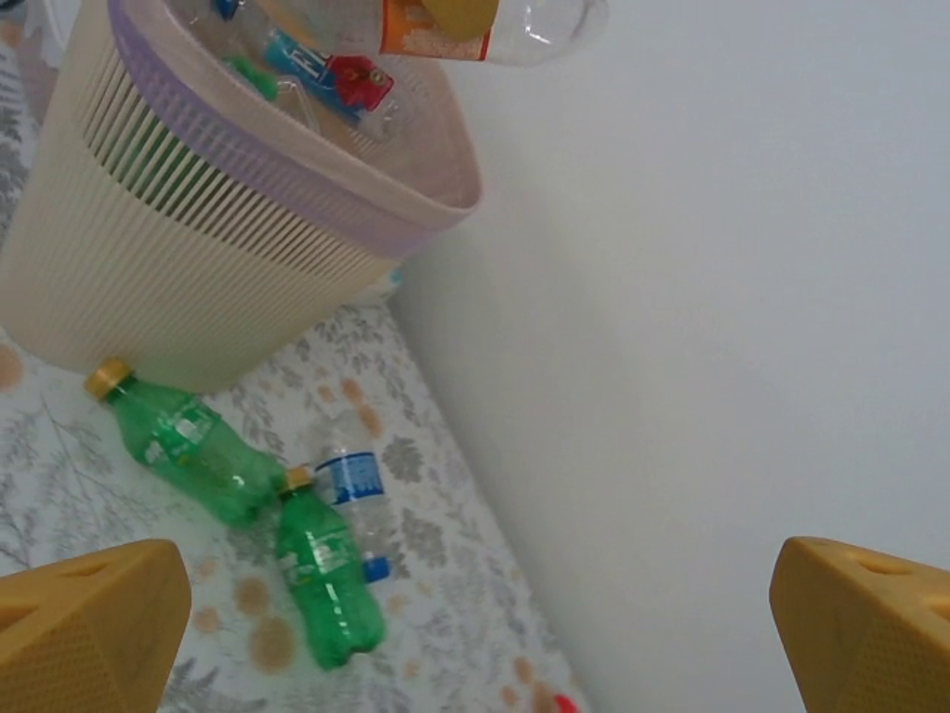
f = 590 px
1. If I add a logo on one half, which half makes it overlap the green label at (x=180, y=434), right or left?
Left.
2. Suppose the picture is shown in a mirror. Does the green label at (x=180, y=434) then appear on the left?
No.
